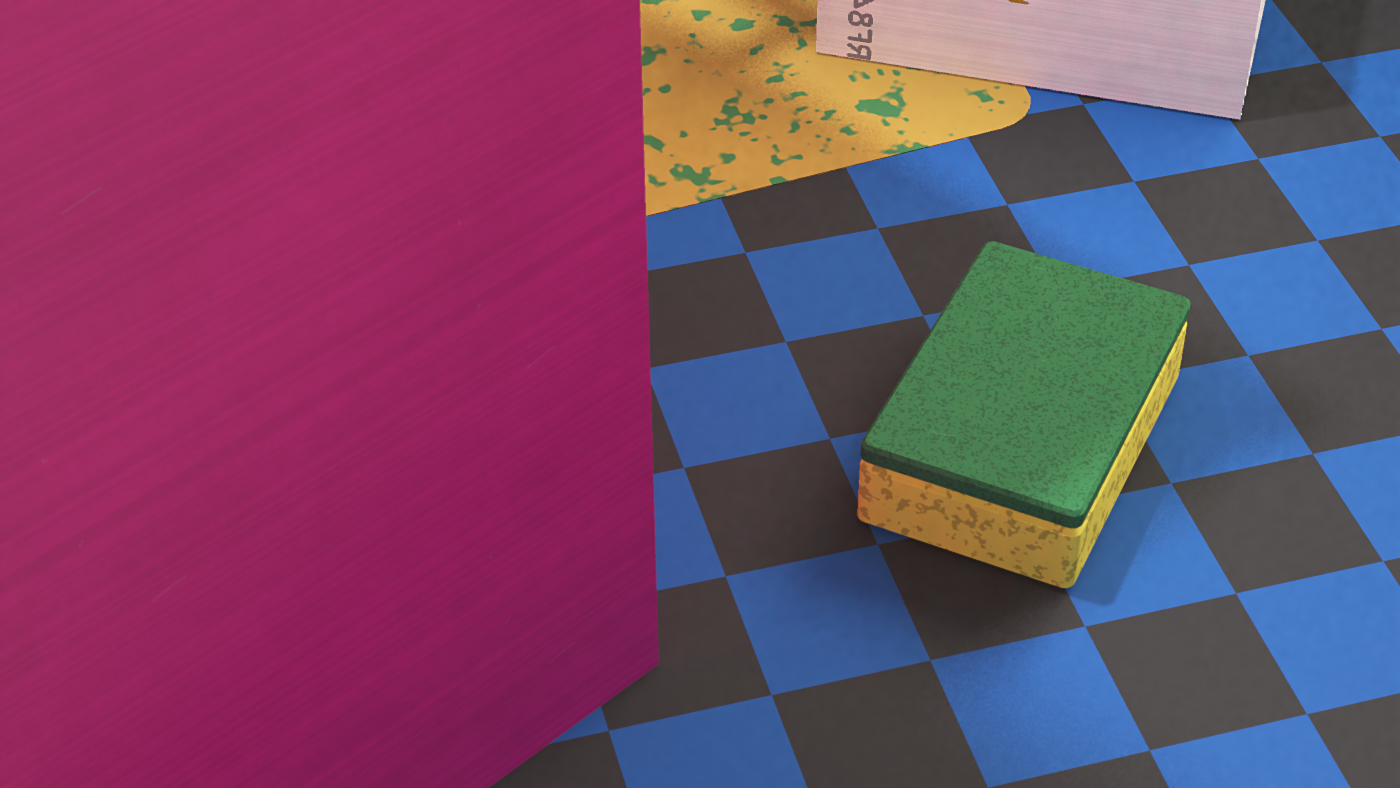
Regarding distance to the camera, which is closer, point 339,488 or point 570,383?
point 339,488

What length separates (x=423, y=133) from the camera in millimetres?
431

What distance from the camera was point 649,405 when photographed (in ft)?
1.719

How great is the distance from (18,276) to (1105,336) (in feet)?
1.048

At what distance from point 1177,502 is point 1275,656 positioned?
0.053 m

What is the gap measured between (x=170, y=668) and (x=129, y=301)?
85 mm

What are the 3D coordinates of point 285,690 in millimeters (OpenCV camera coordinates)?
(-81, 58, 483)

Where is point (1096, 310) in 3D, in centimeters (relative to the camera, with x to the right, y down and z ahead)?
(10.2, -2.1, 63.1)

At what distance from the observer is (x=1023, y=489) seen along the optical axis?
0.584 meters

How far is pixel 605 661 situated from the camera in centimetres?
56.4

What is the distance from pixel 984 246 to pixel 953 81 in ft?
0.377

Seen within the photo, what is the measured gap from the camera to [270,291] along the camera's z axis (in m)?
0.423

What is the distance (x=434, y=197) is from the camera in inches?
17.38

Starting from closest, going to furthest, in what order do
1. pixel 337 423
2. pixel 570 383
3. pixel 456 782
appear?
1. pixel 337 423
2. pixel 570 383
3. pixel 456 782

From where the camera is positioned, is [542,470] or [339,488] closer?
[339,488]

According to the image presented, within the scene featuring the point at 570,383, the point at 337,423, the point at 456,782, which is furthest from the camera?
the point at 456,782

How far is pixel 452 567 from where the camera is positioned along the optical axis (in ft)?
1.648

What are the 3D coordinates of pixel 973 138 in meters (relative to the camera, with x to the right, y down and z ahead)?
(0.081, -0.076, 0.731)

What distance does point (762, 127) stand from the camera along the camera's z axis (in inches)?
28.92

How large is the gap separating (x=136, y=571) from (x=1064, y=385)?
261 millimetres

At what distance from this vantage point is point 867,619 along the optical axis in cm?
59.2

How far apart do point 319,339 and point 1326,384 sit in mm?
316

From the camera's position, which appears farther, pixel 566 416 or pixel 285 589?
pixel 566 416
